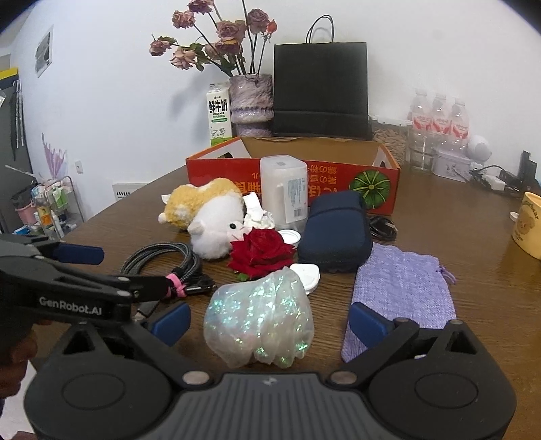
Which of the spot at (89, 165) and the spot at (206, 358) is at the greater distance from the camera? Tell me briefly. The spot at (89, 165) lies farther out.
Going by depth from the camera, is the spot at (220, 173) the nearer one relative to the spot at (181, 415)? no
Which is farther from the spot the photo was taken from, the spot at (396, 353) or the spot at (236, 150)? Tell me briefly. The spot at (236, 150) is the farther one.
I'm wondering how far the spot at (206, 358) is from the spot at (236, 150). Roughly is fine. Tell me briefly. Just about 47 centimetres.
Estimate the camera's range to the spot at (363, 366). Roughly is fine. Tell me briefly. It's 6 centimetres away.
